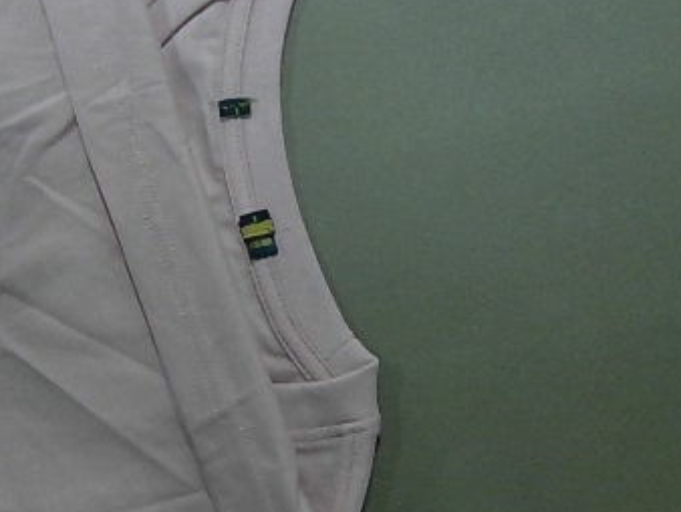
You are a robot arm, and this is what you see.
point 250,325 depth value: 34.1 cm
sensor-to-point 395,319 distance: 33.9 cm
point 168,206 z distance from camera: 34.9 cm
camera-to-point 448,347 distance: 33.6 cm
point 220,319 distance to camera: 34.0 cm
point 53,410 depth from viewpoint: 34.3 cm
